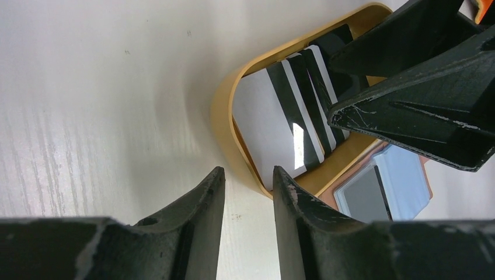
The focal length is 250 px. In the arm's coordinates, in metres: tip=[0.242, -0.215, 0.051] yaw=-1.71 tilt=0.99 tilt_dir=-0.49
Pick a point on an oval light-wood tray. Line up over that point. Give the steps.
Oval light-wood tray: pixel (363, 18)
Where the gripper would land: (246, 171)
Gap right in the picture ≈ 0.122 m
Gap up in the picture ≈ 0.126 m
Picture right, in the arm's axes = (cos(yaw), sin(yaw)) = (cos(-1.71), sin(-1.71)) = (-0.139, -0.990)
Picture up, in the arm's axes = (-sin(yaw), cos(yaw)) = (0.990, -0.139)
Move = gap right × picture right + gap up × picture up = 0.122 × (-0.139, -0.990) + 0.126 × (0.990, -0.139) = (0.108, -0.138) m
New position = tip + move = (0.242, -0.215) + (0.108, -0.138) = (0.350, -0.353) m
Length of the move = √(0.108² + (-0.138)²) = 0.175 m
Lined up before the move (within 0.02 m)? 0.175 ≥ 0.02, so no
